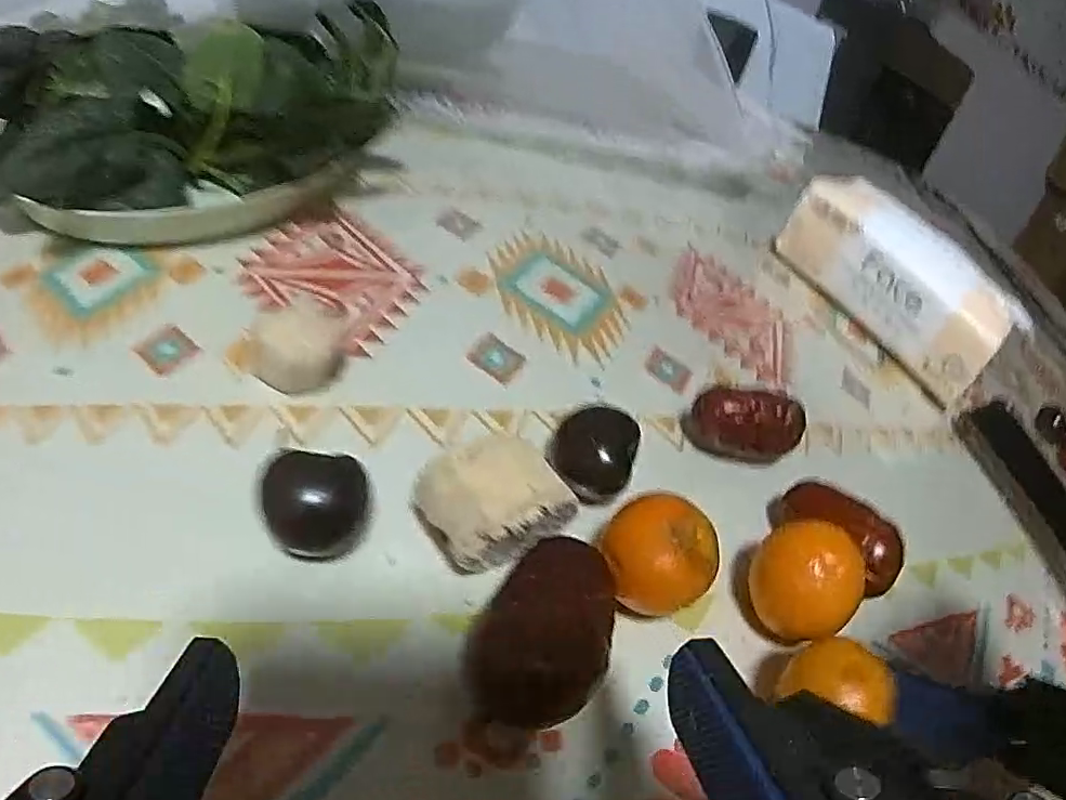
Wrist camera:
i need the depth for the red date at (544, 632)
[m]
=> approx. 0.136m
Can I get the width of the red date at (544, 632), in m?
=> approx. 0.031m
